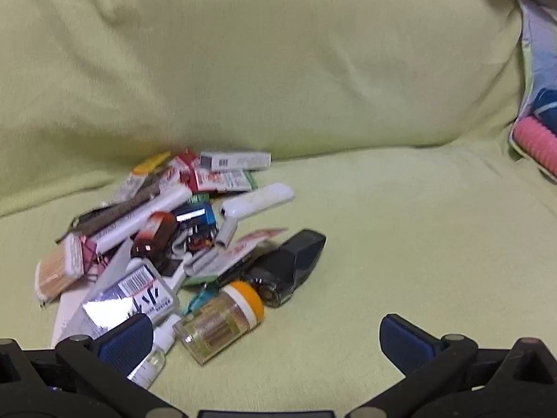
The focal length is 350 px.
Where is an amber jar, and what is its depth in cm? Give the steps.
Position in the image: (223, 322)
Edges: (184, 346), (258, 294)
Size in pixels = √((258 − 184)² + (346 − 294)²) = 90 px
Physical size ≈ 8.0 cm
Depth = focal length × physical size ÷ size in pixels = 350 × 8.0 ÷ 90 = 31.1 cm
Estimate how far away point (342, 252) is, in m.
0.41
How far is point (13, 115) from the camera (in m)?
0.47
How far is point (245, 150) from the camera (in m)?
0.63
